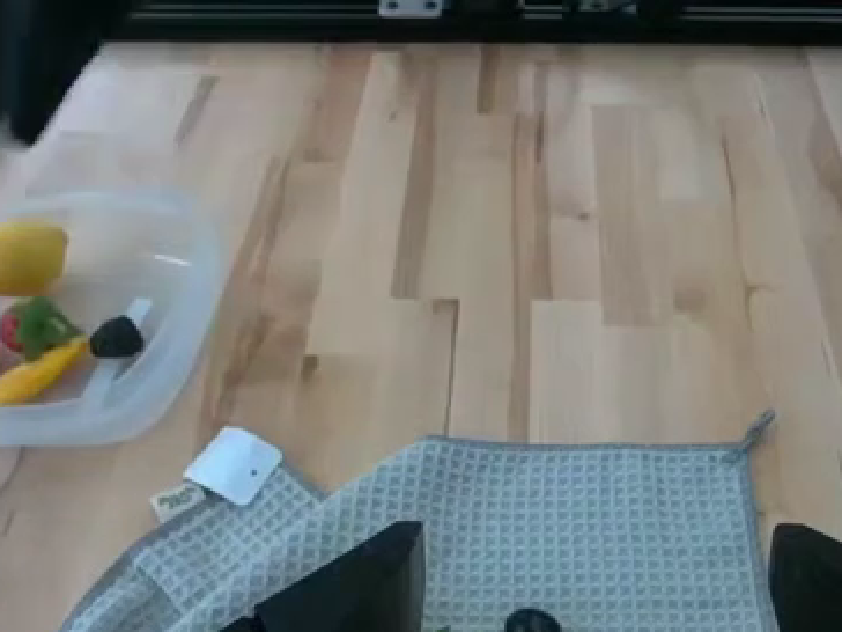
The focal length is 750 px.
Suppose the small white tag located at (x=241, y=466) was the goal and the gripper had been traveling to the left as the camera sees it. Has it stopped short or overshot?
stopped short
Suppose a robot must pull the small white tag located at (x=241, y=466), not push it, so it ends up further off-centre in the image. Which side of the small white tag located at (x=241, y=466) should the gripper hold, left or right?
left
